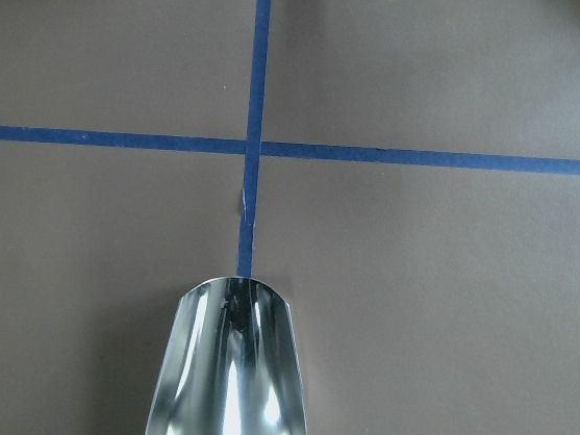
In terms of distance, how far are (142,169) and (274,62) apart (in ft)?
0.390

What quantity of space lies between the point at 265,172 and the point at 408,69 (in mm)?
124

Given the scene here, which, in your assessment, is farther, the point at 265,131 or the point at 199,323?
the point at 265,131

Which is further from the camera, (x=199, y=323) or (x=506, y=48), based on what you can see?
(x=506, y=48)

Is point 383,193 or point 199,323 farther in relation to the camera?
point 383,193

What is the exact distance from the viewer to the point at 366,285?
13.04 inches

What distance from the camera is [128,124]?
13.11 inches

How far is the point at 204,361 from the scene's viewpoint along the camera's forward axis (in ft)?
1.008

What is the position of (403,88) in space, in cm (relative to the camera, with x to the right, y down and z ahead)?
(7.9, -9.0, 33.6)

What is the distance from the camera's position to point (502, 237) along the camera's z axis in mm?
333

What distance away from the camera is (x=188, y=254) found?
0.331 m

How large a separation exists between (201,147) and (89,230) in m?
0.097

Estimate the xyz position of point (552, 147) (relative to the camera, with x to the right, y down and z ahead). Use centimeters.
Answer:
(18.1, -4.9, 33.6)

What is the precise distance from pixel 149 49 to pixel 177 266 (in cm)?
15.4

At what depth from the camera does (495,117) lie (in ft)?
1.101

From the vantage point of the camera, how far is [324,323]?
1.083 ft

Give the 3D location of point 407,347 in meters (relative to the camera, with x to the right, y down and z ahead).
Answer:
(0.079, 0.088, 0.330)

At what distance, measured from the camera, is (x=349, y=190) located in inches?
13.11

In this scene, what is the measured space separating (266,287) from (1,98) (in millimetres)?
229

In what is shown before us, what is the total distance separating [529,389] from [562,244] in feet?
0.332

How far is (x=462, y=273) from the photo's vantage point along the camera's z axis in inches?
13.08
